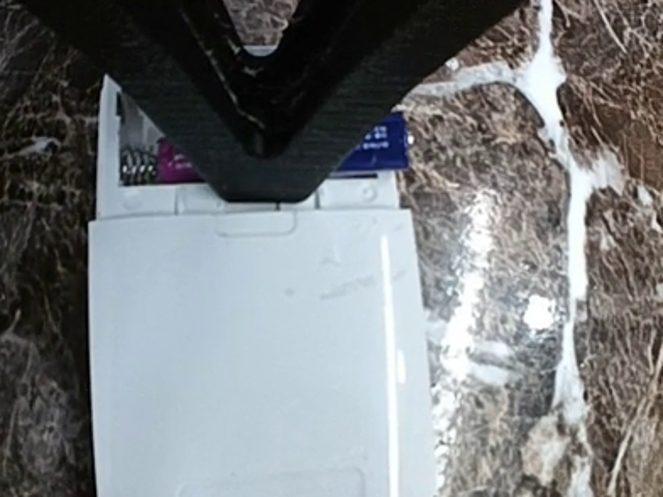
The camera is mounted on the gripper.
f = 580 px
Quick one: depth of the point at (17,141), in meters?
0.103 m
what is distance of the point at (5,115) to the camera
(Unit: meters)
0.104 m
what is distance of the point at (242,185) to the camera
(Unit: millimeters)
90 mm
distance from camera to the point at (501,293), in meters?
0.117 m
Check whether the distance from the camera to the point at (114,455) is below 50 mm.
nope
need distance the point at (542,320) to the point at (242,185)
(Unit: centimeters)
6.9 cm
